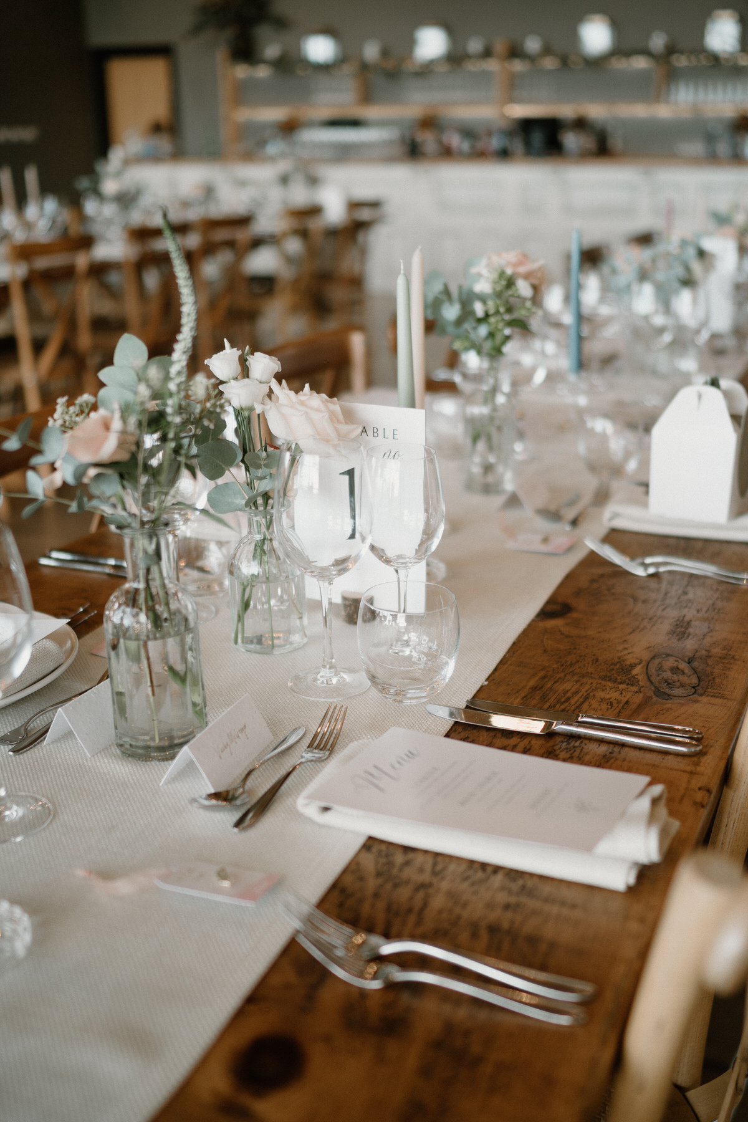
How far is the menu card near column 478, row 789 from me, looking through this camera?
98.5 cm, roughly.
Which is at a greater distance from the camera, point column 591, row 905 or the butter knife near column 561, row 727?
The butter knife near column 561, row 727, by depth.
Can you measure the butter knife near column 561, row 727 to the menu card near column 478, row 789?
Just about 11.6 cm.
